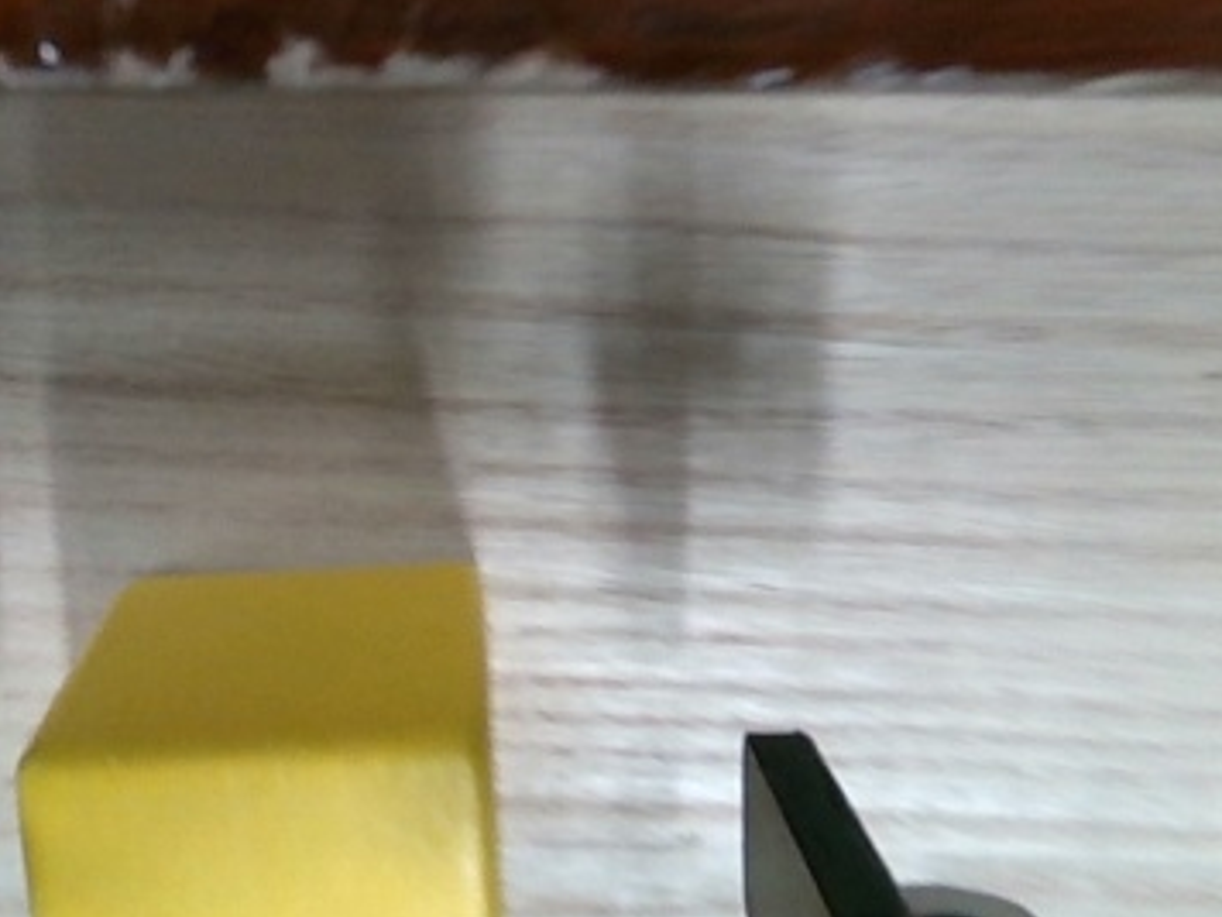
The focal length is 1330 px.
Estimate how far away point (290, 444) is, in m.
0.176
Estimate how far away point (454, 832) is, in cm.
12.8
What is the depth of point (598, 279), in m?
0.173
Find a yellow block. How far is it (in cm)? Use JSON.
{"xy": [269, 819], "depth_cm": 12.8}
